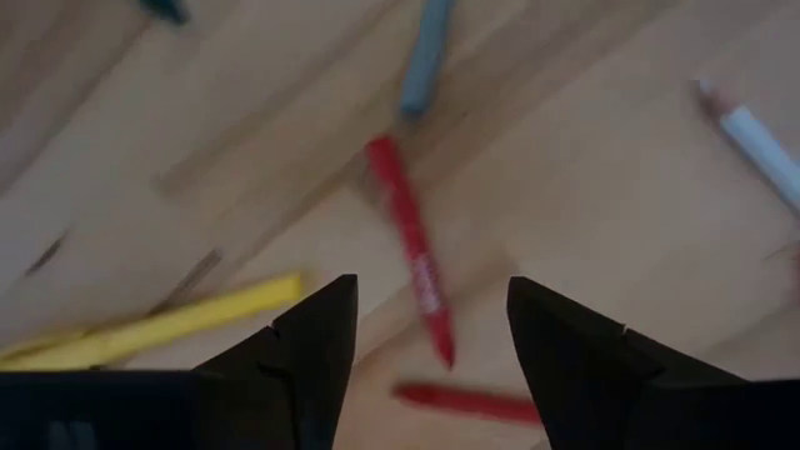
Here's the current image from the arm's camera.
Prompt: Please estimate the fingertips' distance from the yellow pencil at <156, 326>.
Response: 0.102 metres

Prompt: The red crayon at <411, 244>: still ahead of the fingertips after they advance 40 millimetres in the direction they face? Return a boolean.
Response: False

